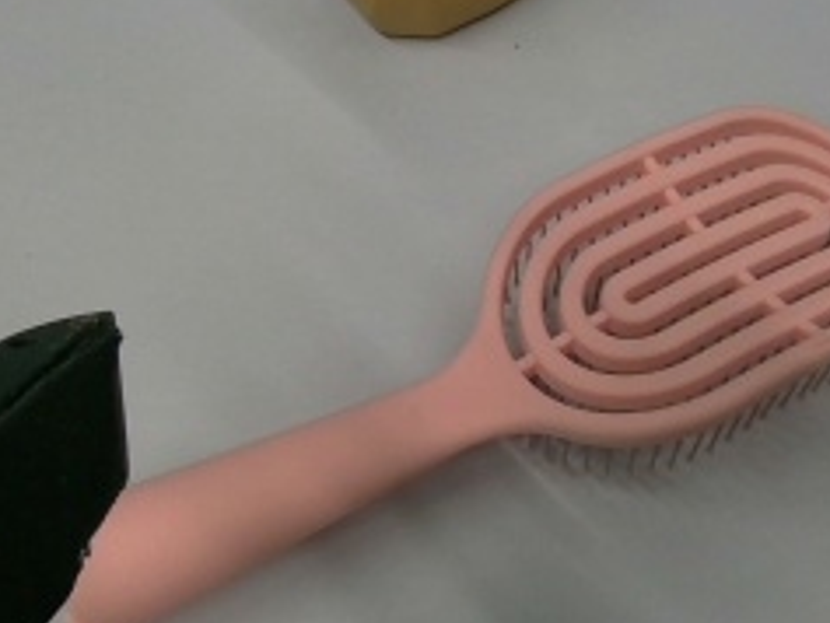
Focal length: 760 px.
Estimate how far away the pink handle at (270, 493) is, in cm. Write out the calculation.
Physical size ~ 2.3 cm
Endpoints: (245, 446), (296, 541)
Size in pixels = sqrt((296 - 245)**2 + (541 - 446)**2) = 108 px
Depth = focal length * physical size / size in pixels = 760 * 2.3 / 108 = 16.2 cm
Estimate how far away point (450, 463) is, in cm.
19.0
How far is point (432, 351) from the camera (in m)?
0.206
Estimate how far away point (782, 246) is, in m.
0.177
